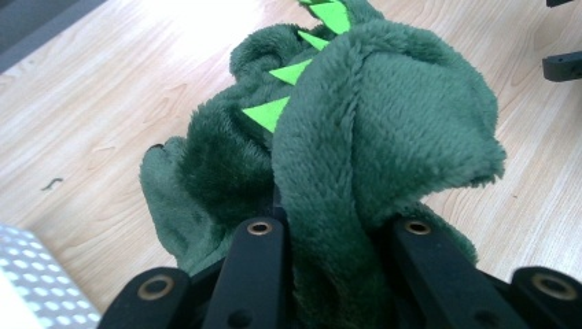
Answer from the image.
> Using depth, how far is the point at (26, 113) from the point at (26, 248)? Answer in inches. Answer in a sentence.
The actual distance between the point at (26, 113) and the point at (26, 248) is close to 6.9 inches.
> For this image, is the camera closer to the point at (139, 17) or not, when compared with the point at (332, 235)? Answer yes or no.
no
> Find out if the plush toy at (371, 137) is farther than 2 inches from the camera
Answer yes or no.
yes
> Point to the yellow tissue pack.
I don't see a yellow tissue pack.
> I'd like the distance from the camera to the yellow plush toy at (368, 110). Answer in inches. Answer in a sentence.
I don't see the yellow plush toy anywhere in the frame.
